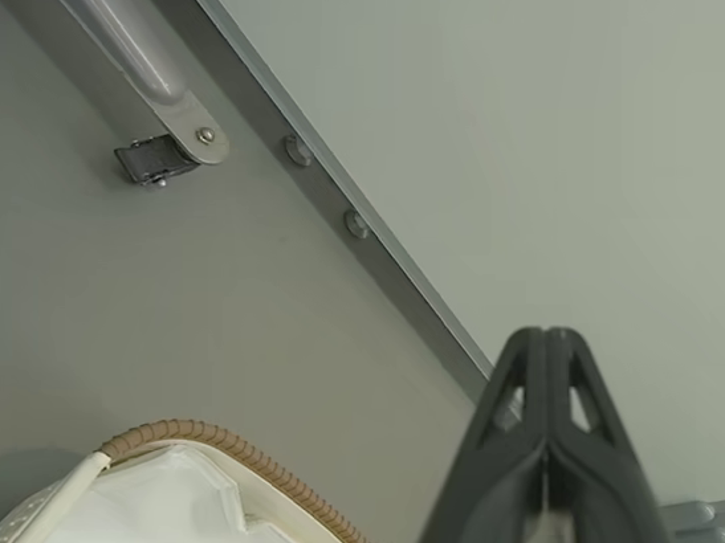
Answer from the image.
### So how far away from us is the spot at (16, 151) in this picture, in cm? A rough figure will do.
56 cm or so.

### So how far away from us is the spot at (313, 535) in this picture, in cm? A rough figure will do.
46 cm or so.

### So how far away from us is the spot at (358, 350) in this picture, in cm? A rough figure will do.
74 cm or so.

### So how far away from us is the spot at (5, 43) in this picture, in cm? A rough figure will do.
58 cm or so.

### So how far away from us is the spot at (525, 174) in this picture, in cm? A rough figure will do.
62 cm or so.

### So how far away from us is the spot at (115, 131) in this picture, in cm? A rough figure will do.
62 cm or so.

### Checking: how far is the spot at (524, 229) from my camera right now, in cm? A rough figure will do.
65 cm or so.

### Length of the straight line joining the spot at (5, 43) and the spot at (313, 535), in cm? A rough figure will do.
approx 45 cm

